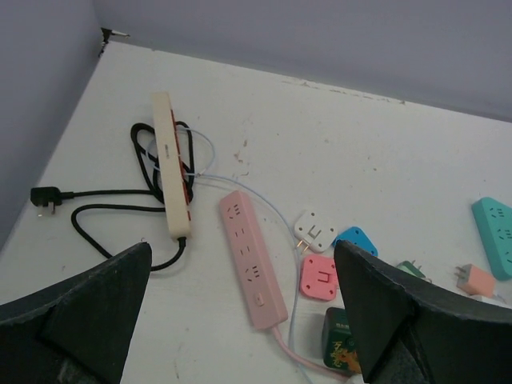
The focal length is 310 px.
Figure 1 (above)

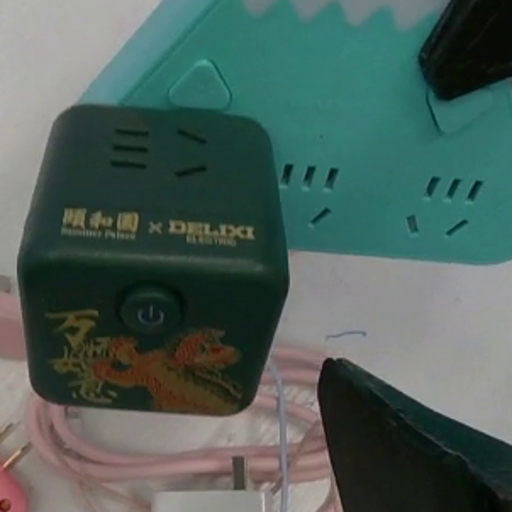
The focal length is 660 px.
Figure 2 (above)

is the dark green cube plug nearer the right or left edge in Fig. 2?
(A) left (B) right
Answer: (A) left
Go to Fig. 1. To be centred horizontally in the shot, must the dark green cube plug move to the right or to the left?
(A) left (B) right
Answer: (A) left
